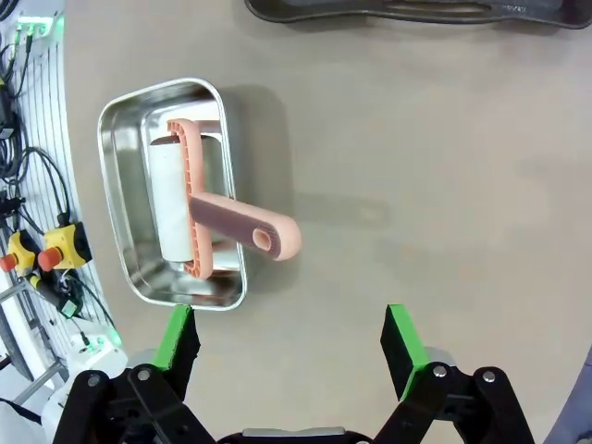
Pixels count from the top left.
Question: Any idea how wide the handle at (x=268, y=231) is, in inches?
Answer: 0.9 in or so.

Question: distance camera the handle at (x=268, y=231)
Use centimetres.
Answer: It's about 17.8 cm away.

